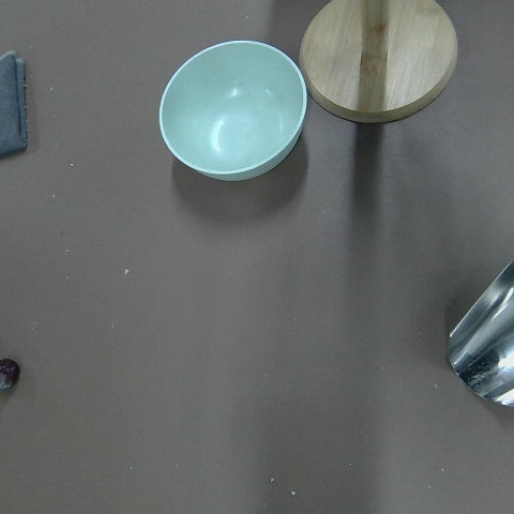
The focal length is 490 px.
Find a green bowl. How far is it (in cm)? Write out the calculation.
Position in the image: (235, 101)
Edges: (160, 110), (305, 110)
Size in the image = 305 - 160 = 145 px
True size ≈ 13.3 cm
Depth = focal length * true size / size in the image = 490 * 13.3 / 145 = 44.9 cm
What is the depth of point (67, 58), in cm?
56.1
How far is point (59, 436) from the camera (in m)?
0.45
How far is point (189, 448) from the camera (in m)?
0.42
